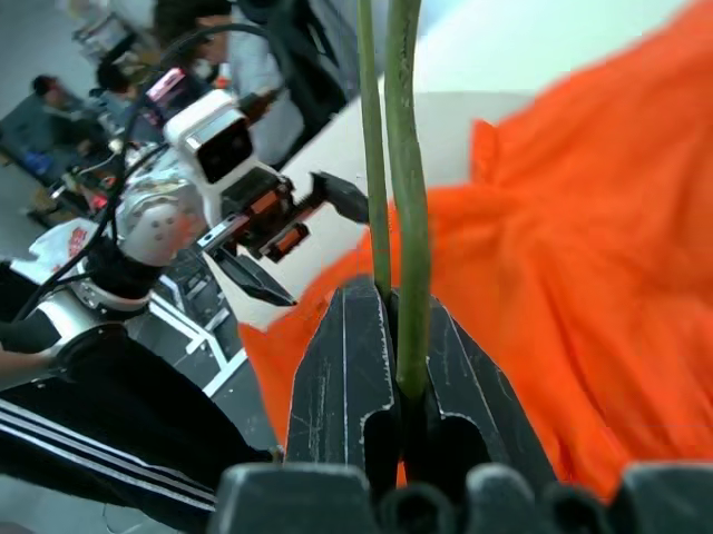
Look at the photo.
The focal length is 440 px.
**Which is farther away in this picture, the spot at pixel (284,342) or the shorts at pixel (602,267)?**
the spot at pixel (284,342)

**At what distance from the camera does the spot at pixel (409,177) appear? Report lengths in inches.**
2.4 inches

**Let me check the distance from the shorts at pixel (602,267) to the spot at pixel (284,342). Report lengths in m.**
0.248 meters

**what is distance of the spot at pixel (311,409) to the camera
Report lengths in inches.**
2.4 inches

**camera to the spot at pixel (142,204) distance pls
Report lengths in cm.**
34.4 centimeters

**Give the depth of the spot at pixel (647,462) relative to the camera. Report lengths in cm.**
17.7 centimeters

